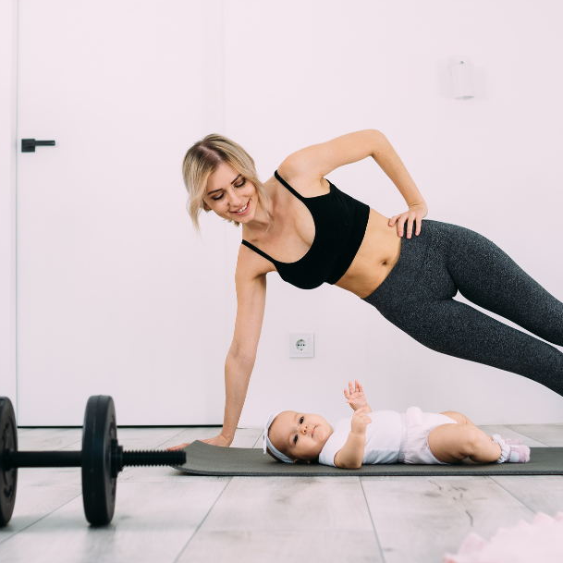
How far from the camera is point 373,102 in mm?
2705

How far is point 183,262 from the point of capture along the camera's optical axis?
106 inches

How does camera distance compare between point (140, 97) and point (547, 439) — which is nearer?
point (547, 439)

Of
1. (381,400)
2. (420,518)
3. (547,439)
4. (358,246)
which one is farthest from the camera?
(381,400)

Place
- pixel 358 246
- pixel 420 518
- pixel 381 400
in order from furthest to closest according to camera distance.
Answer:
pixel 381 400, pixel 358 246, pixel 420 518

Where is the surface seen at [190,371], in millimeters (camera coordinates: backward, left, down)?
(-2656, 393, 389)

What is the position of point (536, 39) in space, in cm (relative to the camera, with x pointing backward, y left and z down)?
(-272, -111, -105)

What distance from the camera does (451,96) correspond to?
8.86 ft

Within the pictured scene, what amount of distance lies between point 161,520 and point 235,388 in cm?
71

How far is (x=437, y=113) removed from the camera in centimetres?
270

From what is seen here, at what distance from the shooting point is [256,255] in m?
1.84

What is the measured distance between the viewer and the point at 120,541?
996 mm

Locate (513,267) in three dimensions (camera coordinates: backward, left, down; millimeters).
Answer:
(-1782, -665, -39)

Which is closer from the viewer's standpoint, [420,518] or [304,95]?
[420,518]

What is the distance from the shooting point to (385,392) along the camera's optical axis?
8.58 feet

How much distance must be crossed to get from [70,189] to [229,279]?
81 cm

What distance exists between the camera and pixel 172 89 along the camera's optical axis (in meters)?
2.74

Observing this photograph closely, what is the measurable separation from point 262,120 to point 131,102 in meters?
0.59

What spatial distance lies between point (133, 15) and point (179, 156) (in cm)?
69

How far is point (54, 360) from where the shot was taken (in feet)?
8.76

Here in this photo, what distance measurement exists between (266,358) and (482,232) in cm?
106

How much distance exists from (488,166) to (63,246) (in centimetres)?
189

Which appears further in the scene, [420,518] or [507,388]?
[507,388]
